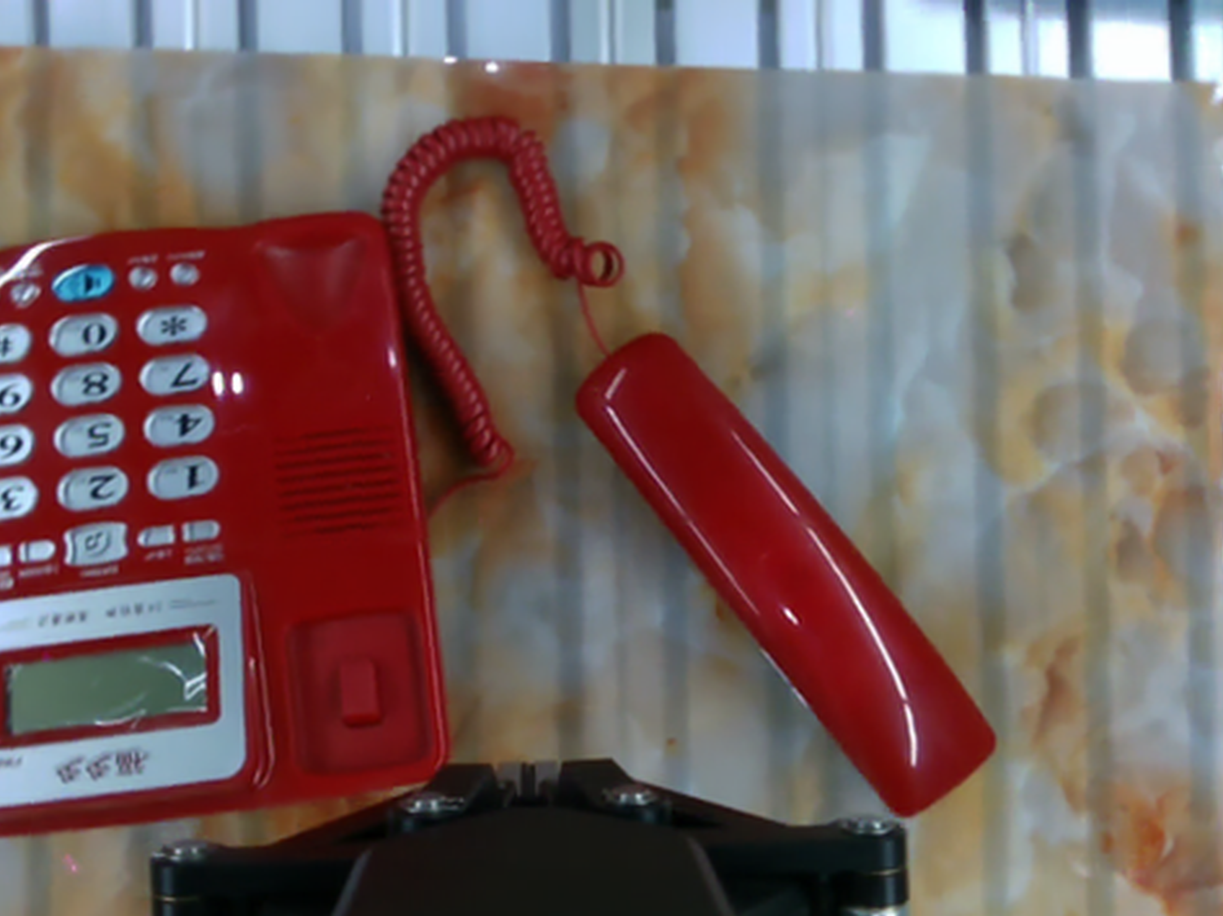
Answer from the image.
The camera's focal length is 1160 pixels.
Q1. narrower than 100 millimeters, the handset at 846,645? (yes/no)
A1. Yes

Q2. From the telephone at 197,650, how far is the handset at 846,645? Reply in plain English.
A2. Around 224 millimeters, point to point.

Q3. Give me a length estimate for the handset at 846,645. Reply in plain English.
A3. Best guess, 198 millimeters.

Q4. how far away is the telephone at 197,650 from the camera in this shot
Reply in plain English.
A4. About 388 millimeters from the camera.

